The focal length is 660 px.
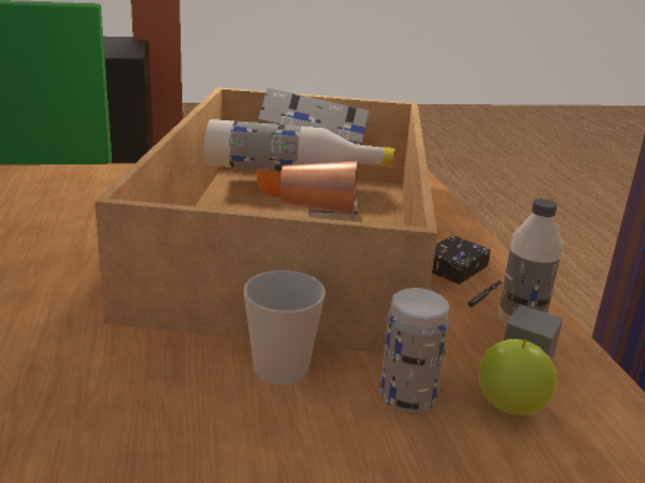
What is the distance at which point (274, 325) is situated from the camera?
0.713m

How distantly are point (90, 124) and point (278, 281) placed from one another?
1393 mm

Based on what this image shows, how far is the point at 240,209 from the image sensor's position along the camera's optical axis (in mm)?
1186

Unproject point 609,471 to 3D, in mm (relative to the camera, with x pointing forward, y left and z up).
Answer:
(671, -285, -229)

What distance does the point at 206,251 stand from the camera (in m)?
0.786

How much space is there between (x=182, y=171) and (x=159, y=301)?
32.5cm

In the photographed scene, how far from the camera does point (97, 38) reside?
1849mm

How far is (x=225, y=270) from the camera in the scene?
0.795m

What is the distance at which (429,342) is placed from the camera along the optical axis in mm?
684

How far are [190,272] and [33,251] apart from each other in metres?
0.348

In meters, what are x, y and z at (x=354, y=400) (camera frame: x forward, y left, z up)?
(0.745, -0.036, -0.176)

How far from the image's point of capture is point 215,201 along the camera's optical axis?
3.966ft

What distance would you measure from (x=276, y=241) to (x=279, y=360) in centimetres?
13.5

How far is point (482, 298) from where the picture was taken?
0.951m

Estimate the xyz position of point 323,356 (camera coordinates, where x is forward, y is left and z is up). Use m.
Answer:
(0.814, -0.002, -0.139)

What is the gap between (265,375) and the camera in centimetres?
75.9
